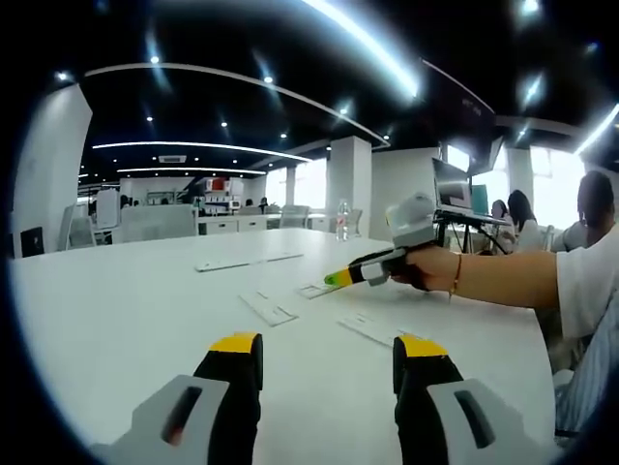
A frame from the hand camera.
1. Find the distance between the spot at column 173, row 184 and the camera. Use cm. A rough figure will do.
approximately 541 cm
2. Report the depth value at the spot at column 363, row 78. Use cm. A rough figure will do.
approximately 220 cm
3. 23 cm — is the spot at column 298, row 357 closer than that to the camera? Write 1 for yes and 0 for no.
1
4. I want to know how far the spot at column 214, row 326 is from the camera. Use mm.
approximately 203 mm
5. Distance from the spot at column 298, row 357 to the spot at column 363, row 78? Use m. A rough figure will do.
approximately 3.18 m
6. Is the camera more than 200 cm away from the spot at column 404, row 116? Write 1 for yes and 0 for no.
1
